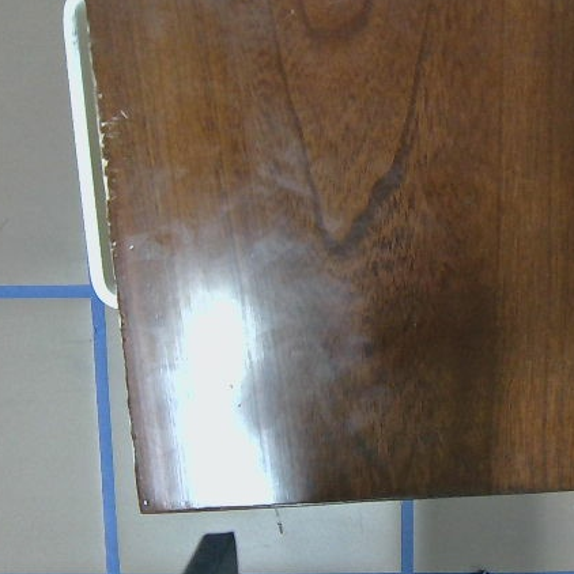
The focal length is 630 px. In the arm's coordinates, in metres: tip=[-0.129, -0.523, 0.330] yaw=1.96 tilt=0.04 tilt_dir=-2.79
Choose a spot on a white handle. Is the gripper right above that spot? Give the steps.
White handle: at (83, 113)
Where the gripper would land: (405, 423)
Gap right in the picture: about -0.162 m
Gap up in the picture: about 0.154 m
Picture right, in the arm's axes = (cos(yaw), sin(yaw)) = (cos(1.96), sin(1.96)) = (-0.379, 0.925)
Picture up, in the arm's axes = (-sin(yaw), cos(yaw)) = (-0.925, -0.379)
Move = gap right * picture right + gap up * picture up = -0.162 * (-0.379, 0.925) + 0.154 * (-0.925, -0.379) = (-0.081, -0.208) m
New position = tip + move = (-0.129, -0.523) + (-0.081, -0.208) = (-0.210, -0.731) m
Length of the move = sqrt((-0.081)^2 + (-0.208)^2) = 0.223 m
Lined up (within 0.02 m)? 0.223 >= 0.02, so no
